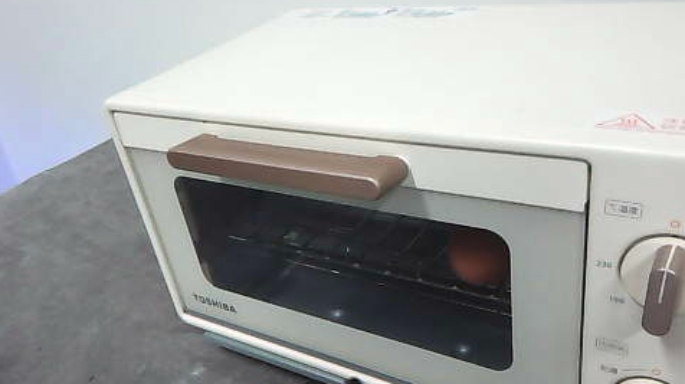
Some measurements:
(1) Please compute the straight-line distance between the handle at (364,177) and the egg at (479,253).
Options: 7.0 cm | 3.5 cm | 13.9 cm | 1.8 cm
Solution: 7.0 cm
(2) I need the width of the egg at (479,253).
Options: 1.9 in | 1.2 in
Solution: 1.2 in
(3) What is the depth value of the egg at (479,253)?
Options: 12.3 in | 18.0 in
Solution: 12.3 in
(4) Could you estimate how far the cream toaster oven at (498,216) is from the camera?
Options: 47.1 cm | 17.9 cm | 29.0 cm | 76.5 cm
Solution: 29.0 cm
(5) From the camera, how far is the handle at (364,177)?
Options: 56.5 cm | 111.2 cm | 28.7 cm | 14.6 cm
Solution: 28.7 cm
